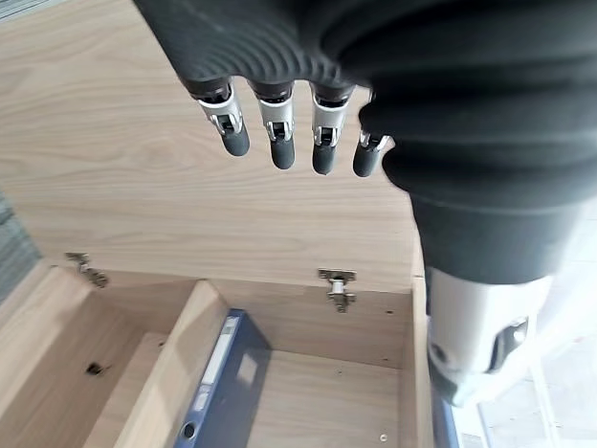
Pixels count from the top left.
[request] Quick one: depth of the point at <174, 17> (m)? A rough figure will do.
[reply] 0.07
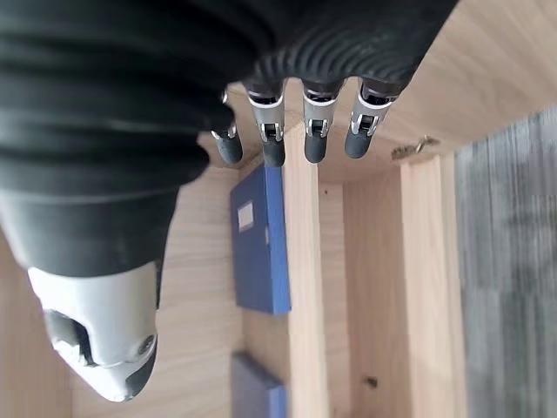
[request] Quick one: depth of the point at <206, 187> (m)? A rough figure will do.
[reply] 0.67
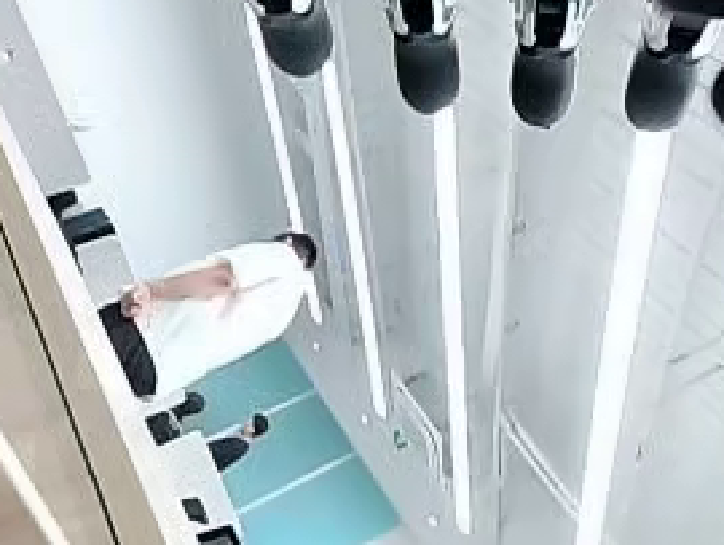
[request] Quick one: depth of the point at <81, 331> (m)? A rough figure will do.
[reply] 0.47
